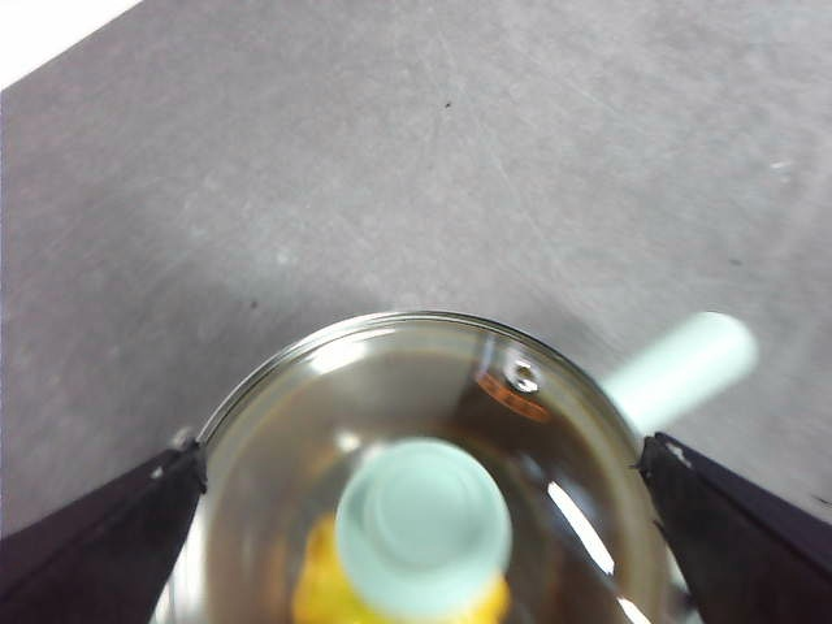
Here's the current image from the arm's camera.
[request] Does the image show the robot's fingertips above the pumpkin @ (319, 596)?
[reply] yes
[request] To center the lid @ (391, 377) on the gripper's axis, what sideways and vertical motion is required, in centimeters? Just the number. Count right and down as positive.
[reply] (-1.3, 2.7)
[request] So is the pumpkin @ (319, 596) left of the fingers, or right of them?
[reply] left
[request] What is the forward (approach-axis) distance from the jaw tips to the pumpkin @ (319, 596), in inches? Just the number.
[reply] 1.8
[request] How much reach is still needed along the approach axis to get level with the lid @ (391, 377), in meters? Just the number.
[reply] 0.089
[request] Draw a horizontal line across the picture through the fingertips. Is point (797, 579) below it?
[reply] yes
